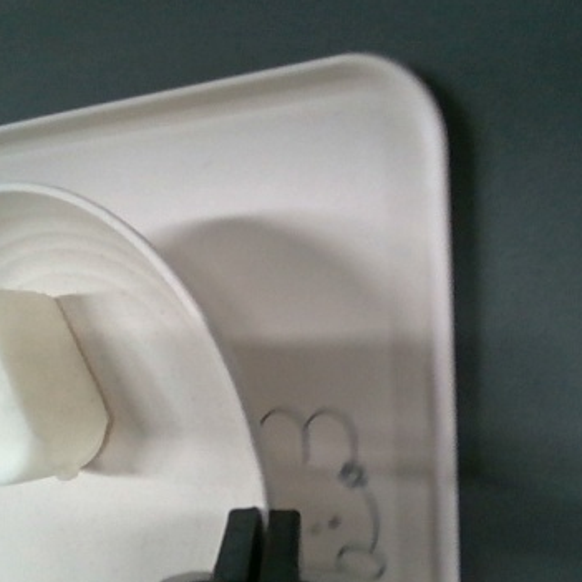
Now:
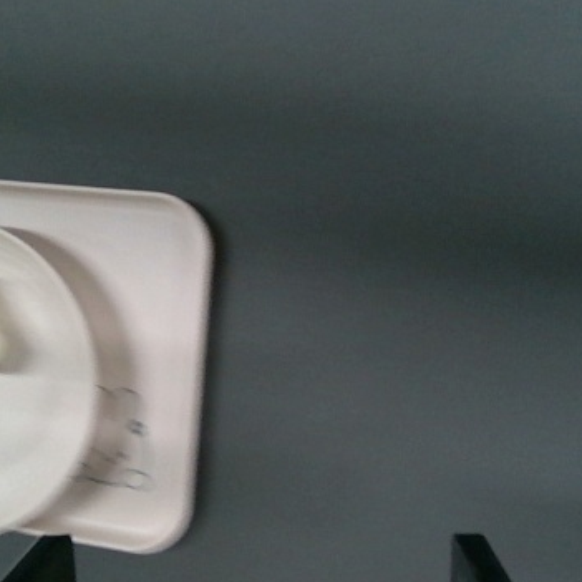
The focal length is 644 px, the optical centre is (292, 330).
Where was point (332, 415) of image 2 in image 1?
out of view
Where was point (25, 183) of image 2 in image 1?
[140, 103]
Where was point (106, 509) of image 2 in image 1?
out of view
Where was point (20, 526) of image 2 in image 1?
out of view
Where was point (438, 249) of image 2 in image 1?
out of view
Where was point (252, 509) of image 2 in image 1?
out of view
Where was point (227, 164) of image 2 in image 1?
out of view
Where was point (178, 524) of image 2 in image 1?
out of view
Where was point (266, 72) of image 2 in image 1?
out of view
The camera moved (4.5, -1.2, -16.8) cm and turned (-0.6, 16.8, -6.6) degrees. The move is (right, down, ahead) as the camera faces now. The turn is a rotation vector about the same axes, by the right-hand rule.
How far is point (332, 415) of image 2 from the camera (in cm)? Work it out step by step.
In image 1: out of view, so can't triangulate
Depth ≈ 38.3 cm
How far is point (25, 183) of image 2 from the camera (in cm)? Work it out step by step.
In image 1: (140, 103)
Lens distortion: small
Corrected for the turn = (140, 103) rotated by (0.6, -16.8, 6.6) degrees = (-49, 38)
Shift in y = 38 − 183 = -145 px
Pixels from centre = 38 − 330 = -292 px
Depth = (focal length × move down − pixels from centre × move ahead) ÷ shift = (644 × (-1.2) − (-292) × (-16.8)) ÷ (-145) = (-772.8 − 4905.6) ÷ (-145) = -5678.4 ÷ (-145) = 39.2 cm
